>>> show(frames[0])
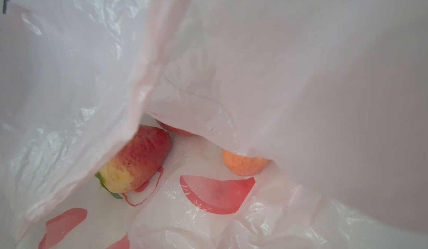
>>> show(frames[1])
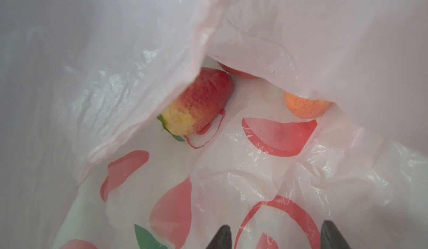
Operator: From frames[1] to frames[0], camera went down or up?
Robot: up
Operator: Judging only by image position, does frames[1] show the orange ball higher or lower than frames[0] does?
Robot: higher
